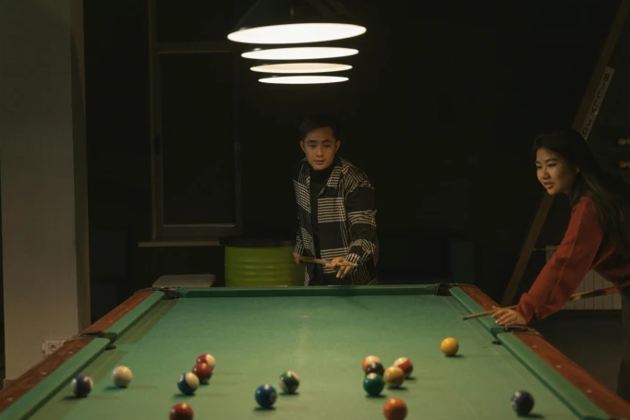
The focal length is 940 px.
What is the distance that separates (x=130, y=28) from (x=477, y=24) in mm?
2573

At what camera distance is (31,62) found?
5.05 meters

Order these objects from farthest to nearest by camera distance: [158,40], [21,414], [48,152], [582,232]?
1. [158,40]
2. [48,152]
3. [582,232]
4. [21,414]

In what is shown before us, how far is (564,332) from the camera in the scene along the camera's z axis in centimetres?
666

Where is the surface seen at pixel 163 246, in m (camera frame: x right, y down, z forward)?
(-1.13, 0.27, 7.00)

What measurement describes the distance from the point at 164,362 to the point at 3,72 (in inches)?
114

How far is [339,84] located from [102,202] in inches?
78.1

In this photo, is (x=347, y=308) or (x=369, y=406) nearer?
(x=369, y=406)

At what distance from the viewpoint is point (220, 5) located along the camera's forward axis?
6.97m

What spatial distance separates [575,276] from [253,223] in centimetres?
410

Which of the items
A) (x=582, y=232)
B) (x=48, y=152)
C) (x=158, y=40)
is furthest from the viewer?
(x=158, y=40)

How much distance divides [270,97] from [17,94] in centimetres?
230

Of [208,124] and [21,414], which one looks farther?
[208,124]

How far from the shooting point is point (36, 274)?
5134 millimetres

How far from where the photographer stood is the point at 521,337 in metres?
2.85

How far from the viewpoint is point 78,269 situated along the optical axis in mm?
5159

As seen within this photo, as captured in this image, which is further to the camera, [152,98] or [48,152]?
[152,98]

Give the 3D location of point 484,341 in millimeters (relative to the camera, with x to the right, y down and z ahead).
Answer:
(535, 414, 2942)

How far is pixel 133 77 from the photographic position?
696 centimetres

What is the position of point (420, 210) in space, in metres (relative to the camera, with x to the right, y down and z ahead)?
(0.80, 0.01, 7.09)

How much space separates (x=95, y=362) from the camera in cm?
271

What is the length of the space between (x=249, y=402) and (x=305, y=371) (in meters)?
0.34

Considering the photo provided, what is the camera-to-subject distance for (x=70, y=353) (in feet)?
8.97
